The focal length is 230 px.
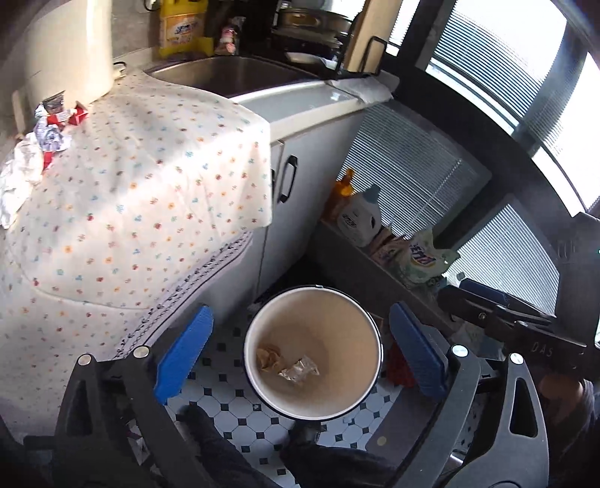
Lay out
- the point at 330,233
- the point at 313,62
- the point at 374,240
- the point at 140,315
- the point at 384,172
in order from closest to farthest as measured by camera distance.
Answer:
the point at 140,315
the point at 313,62
the point at 384,172
the point at 374,240
the point at 330,233

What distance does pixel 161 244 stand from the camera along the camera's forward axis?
228 millimetres

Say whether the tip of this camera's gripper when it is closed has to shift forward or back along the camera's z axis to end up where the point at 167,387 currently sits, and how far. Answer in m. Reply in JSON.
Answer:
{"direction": "back", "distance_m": 0.070}

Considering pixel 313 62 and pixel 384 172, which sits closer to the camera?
pixel 313 62

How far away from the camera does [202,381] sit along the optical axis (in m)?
0.797

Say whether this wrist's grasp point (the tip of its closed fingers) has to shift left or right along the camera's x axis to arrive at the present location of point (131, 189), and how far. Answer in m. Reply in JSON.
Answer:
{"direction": "left", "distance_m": 0.154}

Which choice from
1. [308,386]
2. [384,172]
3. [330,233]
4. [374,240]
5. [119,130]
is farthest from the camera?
[330,233]

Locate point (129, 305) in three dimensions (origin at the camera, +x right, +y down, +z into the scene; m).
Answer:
(-0.217, 0.083, 0.228)

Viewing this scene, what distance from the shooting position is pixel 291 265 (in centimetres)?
106.2

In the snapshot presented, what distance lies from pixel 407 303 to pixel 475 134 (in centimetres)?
69.4

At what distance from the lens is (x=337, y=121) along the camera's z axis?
43.6cm

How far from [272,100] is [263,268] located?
1.760 ft

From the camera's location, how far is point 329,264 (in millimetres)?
1060

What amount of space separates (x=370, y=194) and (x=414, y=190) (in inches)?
6.60

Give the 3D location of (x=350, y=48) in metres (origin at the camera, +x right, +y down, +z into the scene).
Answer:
(0.105, -0.397, 0.345)

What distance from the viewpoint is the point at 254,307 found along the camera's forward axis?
1.043 meters

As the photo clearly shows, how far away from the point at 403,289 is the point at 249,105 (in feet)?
2.743

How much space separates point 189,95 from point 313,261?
950 millimetres

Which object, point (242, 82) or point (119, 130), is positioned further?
point (242, 82)

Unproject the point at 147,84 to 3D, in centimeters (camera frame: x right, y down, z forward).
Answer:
(-29.3, -30.1, 29.5)

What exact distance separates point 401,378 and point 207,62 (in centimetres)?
144.3

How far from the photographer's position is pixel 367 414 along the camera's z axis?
0.844 metres

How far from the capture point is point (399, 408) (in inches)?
34.41

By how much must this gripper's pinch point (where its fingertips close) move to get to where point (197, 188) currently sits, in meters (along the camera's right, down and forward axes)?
(-0.110, -0.091, 0.098)

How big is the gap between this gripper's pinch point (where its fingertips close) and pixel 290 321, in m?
0.433

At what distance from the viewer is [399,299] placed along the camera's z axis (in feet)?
2.921

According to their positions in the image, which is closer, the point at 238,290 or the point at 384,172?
the point at 238,290
